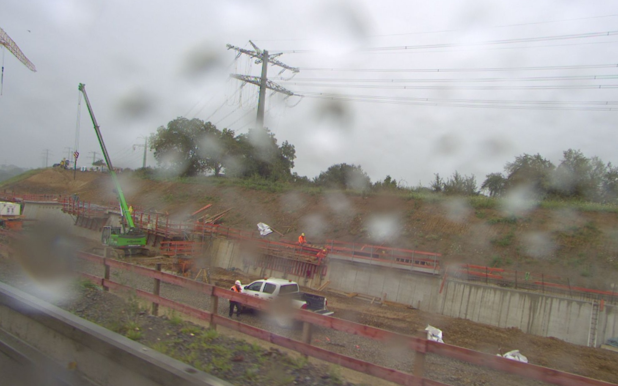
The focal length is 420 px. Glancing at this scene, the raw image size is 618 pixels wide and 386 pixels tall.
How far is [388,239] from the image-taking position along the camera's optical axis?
118 ft

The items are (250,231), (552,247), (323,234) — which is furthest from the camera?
(250,231)

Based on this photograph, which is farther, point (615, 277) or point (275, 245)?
point (275, 245)

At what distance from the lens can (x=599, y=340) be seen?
22.1 m

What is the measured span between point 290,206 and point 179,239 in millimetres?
13343

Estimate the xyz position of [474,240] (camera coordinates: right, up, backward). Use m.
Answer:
(13.30, -3.65, -32.43)

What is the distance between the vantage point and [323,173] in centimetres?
7997

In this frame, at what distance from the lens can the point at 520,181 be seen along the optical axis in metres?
46.2

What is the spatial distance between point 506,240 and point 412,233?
7.85 meters

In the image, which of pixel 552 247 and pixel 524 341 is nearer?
pixel 524 341

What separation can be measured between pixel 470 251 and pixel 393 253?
623cm

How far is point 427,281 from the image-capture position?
29217 millimetres

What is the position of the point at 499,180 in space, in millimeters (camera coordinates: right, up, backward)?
(23816, 1467, -50732)

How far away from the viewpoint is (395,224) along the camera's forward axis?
3821cm

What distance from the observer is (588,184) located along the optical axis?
4098cm

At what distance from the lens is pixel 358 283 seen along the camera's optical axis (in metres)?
32.6

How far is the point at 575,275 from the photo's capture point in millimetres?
25840

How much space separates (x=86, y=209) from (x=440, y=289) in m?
55.4

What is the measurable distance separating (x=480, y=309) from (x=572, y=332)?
17.8 ft

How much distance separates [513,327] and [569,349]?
9.60 ft

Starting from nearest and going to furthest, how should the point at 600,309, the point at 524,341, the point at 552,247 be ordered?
the point at 524,341 → the point at 600,309 → the point at 552,247

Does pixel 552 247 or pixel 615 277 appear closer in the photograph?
pixel 615 277

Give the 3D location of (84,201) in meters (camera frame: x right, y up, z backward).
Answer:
(-31.42, -1.32, -61.30)
